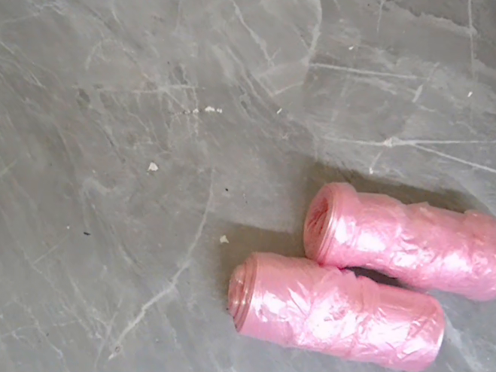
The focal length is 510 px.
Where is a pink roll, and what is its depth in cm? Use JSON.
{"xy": [294, 303], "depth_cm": 22.9}
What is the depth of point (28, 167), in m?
0.246
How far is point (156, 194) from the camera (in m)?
0.255
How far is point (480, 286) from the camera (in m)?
0.250
